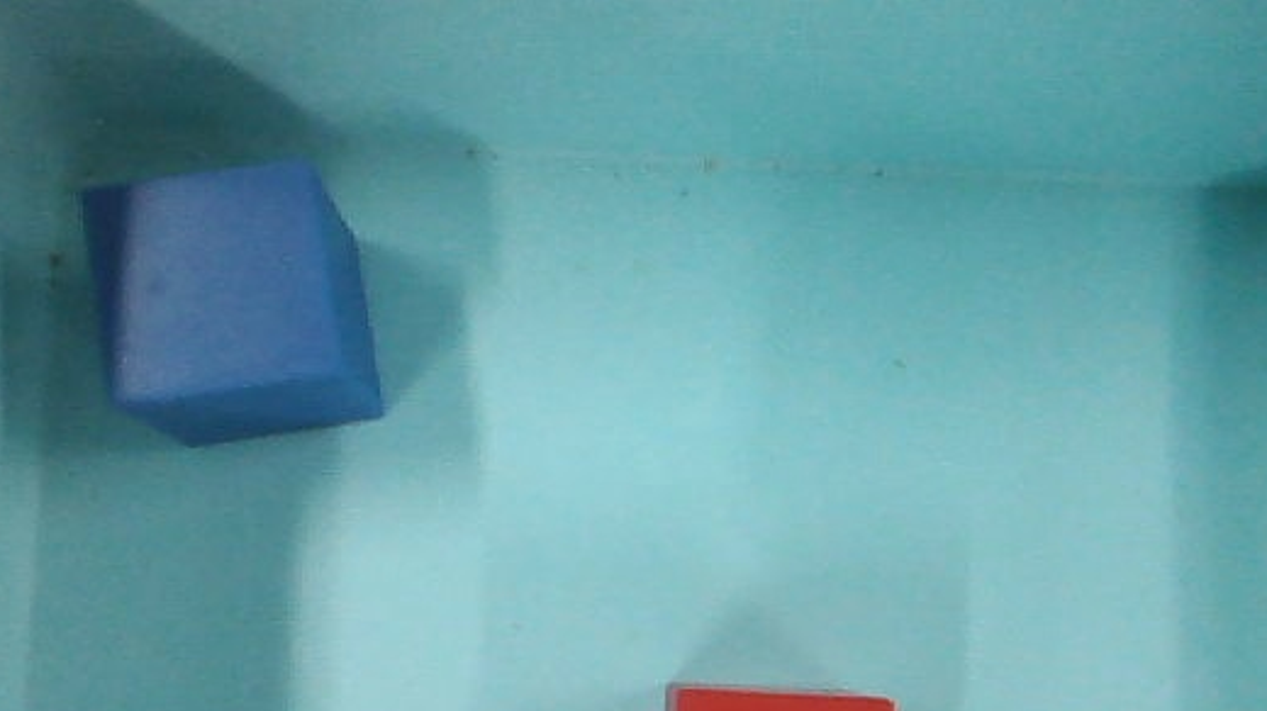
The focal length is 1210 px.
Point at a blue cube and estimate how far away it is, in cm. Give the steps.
Position in the image: (232, 300)
Opposite edges: (213, 171), (252, 436)
Span in the image = √((252 - 213)² + (436 - 171)²) = 268 px
Real span ≈ 4.5 cm
Depth = focal length × real span / span in the image = 1210 × 4.5 / 268 = 20.3 cm
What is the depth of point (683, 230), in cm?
23.9
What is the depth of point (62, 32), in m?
0.192
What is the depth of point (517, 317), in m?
0.233
